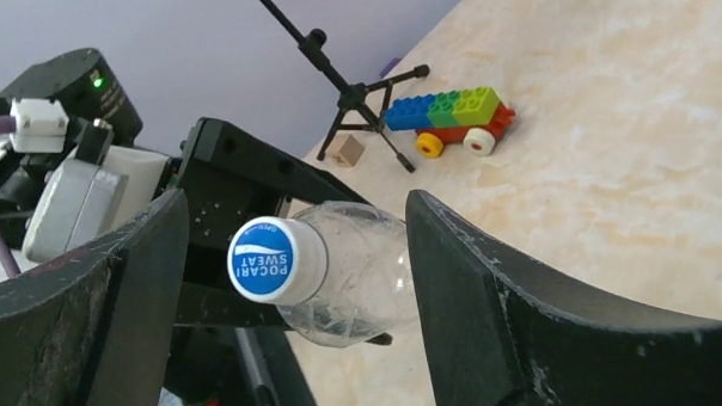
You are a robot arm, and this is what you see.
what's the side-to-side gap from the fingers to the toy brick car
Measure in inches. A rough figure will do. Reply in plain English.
5 inches right to line up with the toy brick car.

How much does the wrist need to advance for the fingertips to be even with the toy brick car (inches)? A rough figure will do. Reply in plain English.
About 10 inches, forward only.

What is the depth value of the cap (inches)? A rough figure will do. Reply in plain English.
It's 7 inches away.

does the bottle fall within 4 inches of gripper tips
yes

